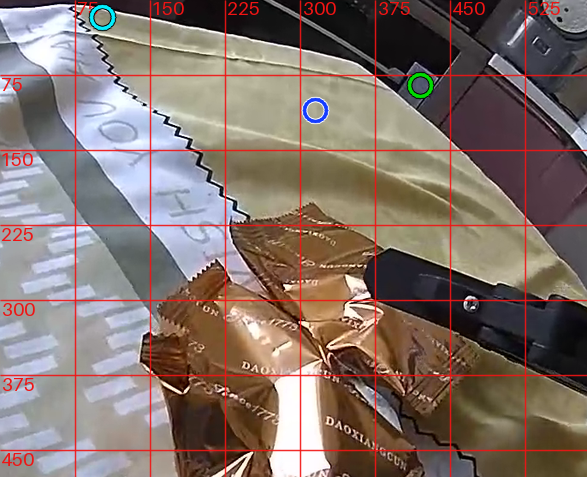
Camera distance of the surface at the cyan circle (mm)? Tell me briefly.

301 millimeters from the camera.

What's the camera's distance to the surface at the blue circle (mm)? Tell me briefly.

It's 367 millimeters away.

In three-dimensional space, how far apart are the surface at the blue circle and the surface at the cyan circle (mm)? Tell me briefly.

About 156 millimeters, straight-line.

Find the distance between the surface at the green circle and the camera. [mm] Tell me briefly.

Estimated at 1480 millimeters.

